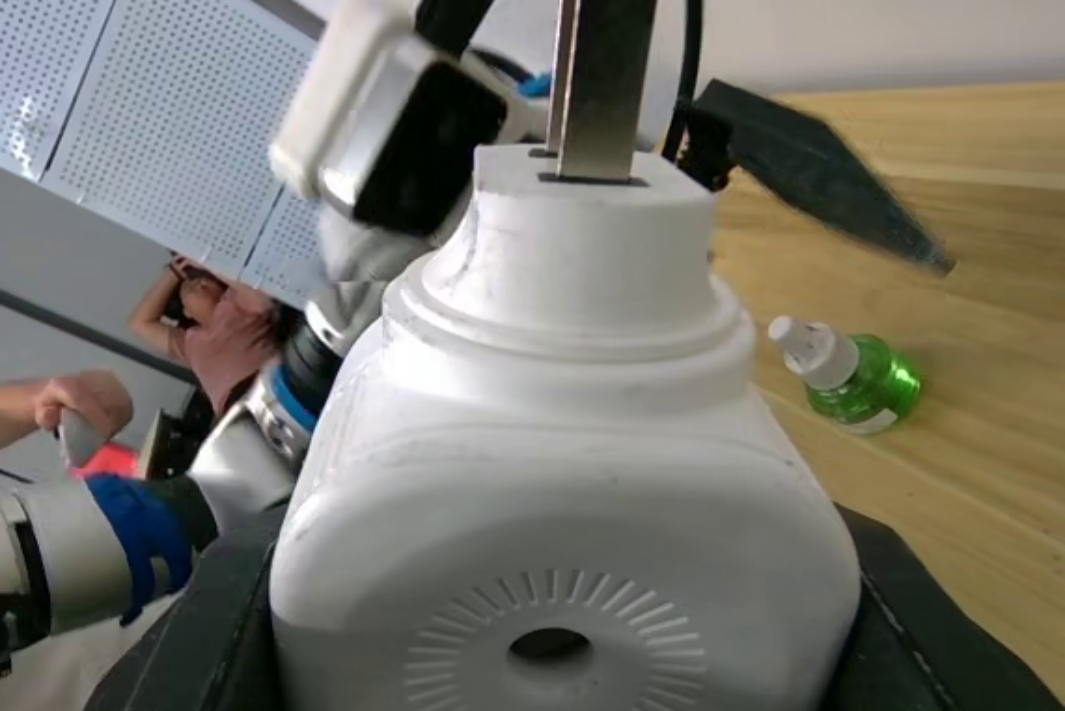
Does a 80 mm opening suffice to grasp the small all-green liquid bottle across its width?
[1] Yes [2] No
1
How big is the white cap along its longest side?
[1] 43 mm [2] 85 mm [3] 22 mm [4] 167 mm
1
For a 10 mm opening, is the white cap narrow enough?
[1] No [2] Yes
1
